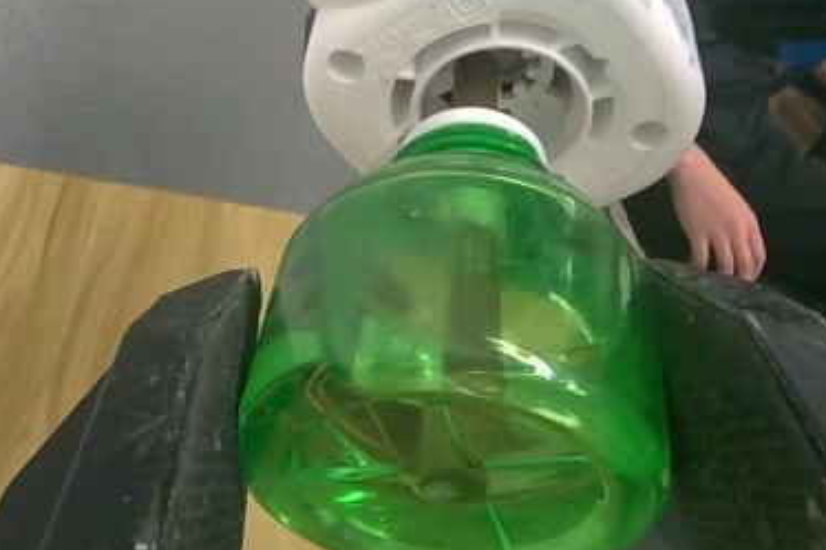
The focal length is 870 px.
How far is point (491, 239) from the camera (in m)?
0.086
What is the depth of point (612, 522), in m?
0.086
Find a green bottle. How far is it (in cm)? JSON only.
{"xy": [451, 414], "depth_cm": 7.8}
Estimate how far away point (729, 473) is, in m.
0.074
